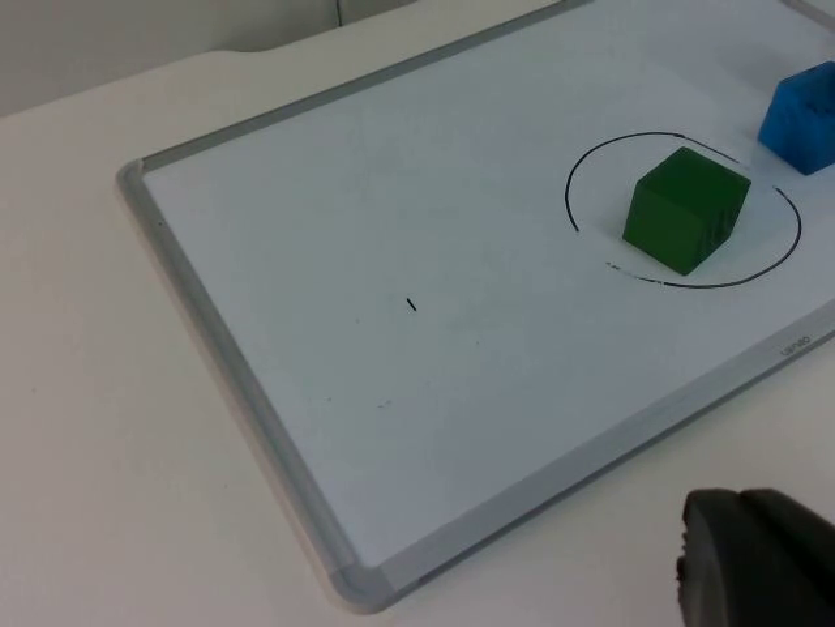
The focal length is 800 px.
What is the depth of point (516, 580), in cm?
39.1
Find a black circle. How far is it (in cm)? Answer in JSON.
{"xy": [647, 133], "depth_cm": 60.4}
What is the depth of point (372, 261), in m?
0.532
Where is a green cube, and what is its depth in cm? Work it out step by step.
Pixel: (688, 201)
Edge pixels: (657, 260), (709, 159)
Apparent size = sqrt((709 - 657)^2 + (260 - 159)^2) = 114 px
Physical size: about 6.9 cm
Depth = focal length * physical size / apparent size = 800 * 6.9 / 114 = 48.4 cm
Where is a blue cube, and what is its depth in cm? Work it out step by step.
Pixel: (799, 127)
Edge pixels: (797, 75), (797, 169)
Apparent size = 169 - 75 = 94 px
Physical size: about 6.4 cm
Depth = focal length * physical size / apparent size = 800 * 6.4 / 94 = 54.5 cm
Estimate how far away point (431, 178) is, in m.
0.582
